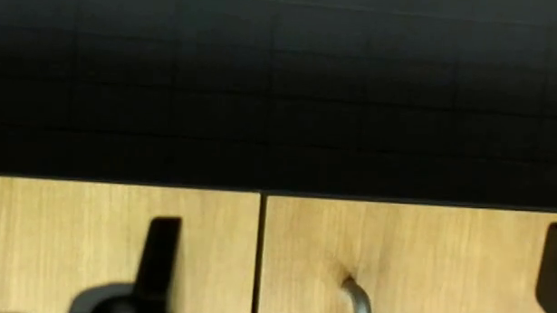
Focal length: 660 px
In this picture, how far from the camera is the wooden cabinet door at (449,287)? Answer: About 40.8 cm.
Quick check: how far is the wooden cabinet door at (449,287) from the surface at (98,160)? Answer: Close to 41.0 cm.
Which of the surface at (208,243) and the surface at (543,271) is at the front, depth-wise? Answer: Looks like the surface at (543,271).
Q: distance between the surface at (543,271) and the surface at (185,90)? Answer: 56.7 cm
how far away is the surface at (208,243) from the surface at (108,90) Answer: Best guess: 35.8 cm.
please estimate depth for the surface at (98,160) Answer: Roughly 68.5 cm from the viewpoint.
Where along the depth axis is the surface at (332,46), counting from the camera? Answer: The camera is 72.5 cm from the surface at (332,46).
